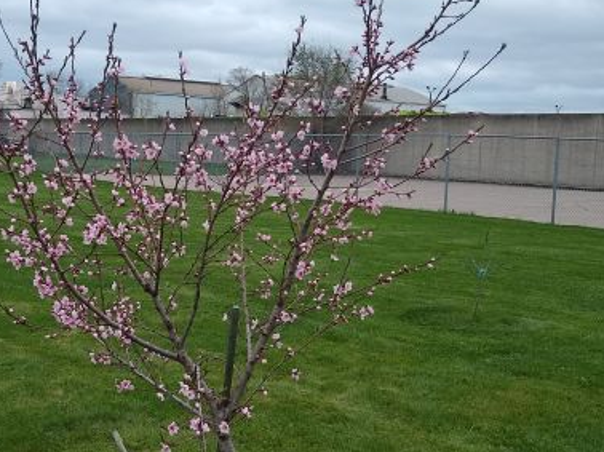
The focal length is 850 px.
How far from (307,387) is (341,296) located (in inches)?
79.8

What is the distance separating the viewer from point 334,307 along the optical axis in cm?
429

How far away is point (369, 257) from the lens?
12240mm

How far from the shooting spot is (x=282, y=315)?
12.8ft

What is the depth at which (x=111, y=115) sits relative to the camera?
3477 mm

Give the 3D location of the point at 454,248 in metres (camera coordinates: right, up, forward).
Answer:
(2.37, -0.36, 13.60)

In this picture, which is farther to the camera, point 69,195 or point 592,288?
point 592,288

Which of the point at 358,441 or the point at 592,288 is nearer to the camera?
the point at 358,441

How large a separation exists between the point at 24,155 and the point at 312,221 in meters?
1.27

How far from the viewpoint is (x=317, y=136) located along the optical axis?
199 inches

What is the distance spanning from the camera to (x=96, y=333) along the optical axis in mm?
3738

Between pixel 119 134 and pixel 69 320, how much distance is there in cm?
83

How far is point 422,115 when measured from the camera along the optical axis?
3.58 meters

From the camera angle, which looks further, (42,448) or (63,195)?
(42,448)

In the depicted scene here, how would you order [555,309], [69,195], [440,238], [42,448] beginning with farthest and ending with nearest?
[440,238]
[555,309]
[42,448]
[69,195]

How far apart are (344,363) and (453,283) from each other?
12.5 ft

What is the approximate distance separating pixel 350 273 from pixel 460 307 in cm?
216

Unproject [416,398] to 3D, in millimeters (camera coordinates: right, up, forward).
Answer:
(783, -1191, 5894)

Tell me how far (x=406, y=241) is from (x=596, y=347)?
701 cm

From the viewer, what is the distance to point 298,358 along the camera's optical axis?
6807mm

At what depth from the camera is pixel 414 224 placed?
1707 centimetres

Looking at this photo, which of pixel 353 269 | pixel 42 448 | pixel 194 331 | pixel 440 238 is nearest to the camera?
pixel 42 448

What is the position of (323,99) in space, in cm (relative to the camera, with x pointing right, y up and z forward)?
(10, 60, 416)
